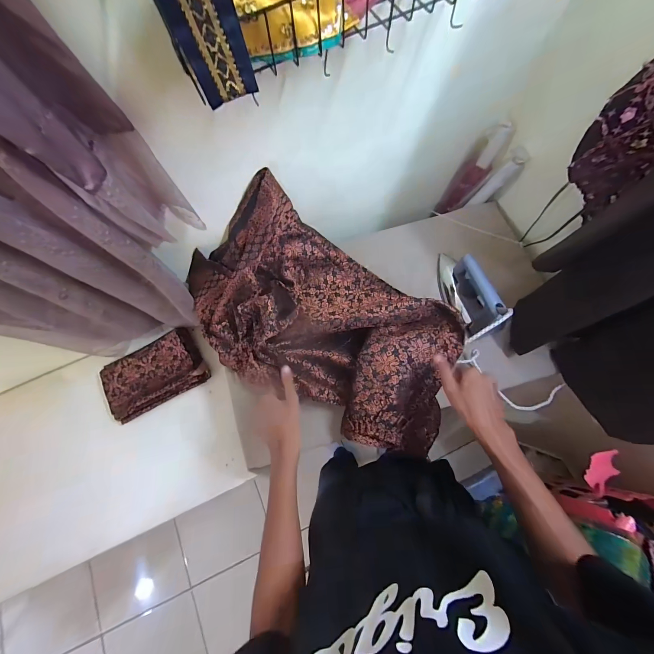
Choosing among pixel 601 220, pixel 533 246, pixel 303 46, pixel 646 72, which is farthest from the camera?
pixel 533 246

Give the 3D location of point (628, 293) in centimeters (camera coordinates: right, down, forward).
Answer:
(53.0, -6.0, 49.2)

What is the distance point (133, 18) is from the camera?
30.1 cm

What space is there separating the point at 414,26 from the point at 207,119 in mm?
339

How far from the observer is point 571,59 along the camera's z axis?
0.554 metres

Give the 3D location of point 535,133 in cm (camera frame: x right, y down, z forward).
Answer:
(48.5, -45.1, 65.1)

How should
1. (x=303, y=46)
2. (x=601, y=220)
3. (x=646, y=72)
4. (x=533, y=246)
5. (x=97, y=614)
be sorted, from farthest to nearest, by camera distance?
(x=97, y=614) > (x=533, y=246) > (x=601, y=220) > (x=646, y=72) > (x=303, y=46)

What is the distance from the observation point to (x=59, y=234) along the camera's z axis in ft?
1.381

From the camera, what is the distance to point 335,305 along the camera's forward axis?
27.50 inches

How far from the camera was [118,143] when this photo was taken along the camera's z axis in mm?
381

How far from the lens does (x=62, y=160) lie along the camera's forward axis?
1.034 feet

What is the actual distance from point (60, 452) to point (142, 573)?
4.124ft

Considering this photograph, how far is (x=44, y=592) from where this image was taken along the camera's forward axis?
4.382 ft

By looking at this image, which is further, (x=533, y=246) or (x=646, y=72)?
(x=533, y=246)

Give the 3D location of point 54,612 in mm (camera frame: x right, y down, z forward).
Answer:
(-1320, 1385, 1356)

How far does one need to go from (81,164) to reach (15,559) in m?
1.153

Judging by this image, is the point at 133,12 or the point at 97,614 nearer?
the point at 133,12

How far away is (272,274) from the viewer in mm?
679

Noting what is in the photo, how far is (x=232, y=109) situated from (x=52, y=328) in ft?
1.873

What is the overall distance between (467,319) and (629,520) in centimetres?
44.8

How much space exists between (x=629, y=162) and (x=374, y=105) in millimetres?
414

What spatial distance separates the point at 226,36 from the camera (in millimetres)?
234

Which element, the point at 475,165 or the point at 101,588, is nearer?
the point at 475,165
